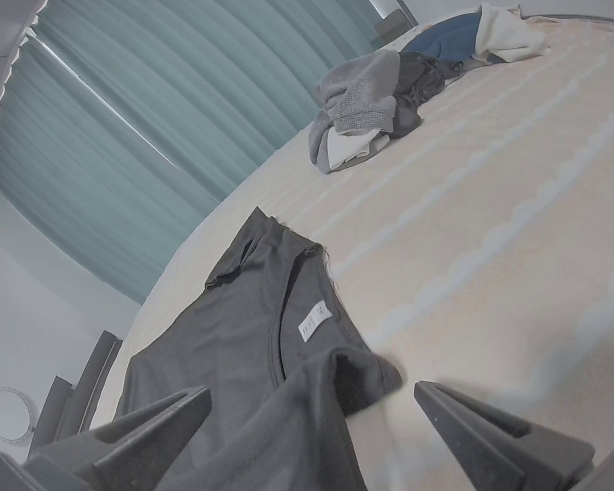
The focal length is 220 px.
**Question:** Which one is closer up, point (405, 343) or point (226, 268)?
**Answer:** point (405, 343)

**Question:** How far away from the viewer does point (355, 182) sit (centimetres)? A rough figure will do. Digits only.
**Answer:** 29

**Question:** what's the real distance point (288, 105) to point (180, 339)
(in centimetres) A rough figure will do. Digits only.
**Answer:** 148

**Question:** Compute the depth of point (373, 244) in camera coordinates. (in centimetres) A rough figure will do. Digits only.
**Answer:** 19

**Question:** Give an estimate of the distance between point (355, 182) and point (405, 343). (in centimetres) A rough figure will do. Digits only.
**Answer:** 23

**Question:** farther from camera: point (288, 105) than point (268, 283)?
**Answer:** yes

